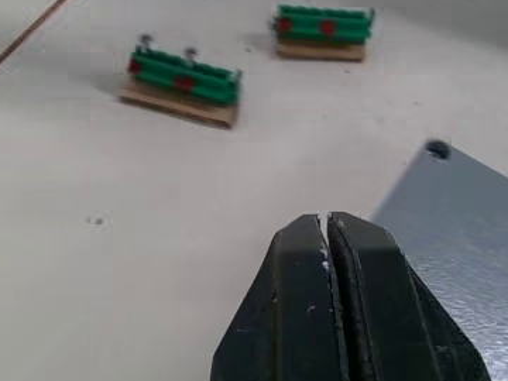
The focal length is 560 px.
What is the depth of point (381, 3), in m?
0.307
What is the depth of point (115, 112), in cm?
24.3
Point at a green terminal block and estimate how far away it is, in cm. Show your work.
Position in the image: (216, 85)
Edge pixels: (131, 55), (239, 87)
Apparent size = √((239 − 131)² + (87 − 55)²) = 113 px
Physical size ≈ 4.8 cm
Depth = focal length × physical size ÷ apparent size = 560 × 4.8 ÷ 113 = 23.8 cm
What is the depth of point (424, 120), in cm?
25.9
